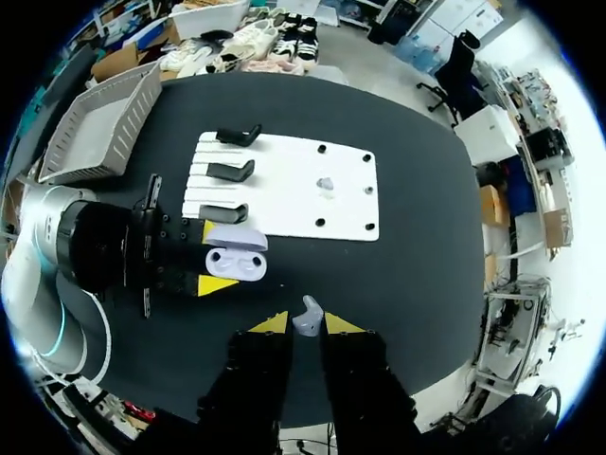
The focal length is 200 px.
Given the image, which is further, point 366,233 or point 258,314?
point 366,233

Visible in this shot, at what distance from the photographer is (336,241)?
11.67 inches

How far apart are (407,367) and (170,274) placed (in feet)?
1.406

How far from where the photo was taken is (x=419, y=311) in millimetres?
320

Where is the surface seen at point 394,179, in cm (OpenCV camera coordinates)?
(16.1, -10.8, 33.4)

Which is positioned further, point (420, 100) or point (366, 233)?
point (420, 100)

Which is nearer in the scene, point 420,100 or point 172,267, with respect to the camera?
point 172,267

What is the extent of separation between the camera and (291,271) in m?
0.278

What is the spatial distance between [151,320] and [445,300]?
0.550 m

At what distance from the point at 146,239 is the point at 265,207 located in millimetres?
168

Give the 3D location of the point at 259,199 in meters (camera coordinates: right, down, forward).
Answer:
(-0.066, -0.054, 0.271)

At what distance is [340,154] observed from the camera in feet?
1.001

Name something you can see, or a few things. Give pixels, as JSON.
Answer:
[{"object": "earbud", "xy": [307, 318]}]

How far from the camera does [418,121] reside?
381mm

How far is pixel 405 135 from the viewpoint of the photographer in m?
0.360

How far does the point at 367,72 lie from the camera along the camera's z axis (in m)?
1.397

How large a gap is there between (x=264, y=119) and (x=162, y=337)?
1.300 feet

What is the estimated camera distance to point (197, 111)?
270 mm
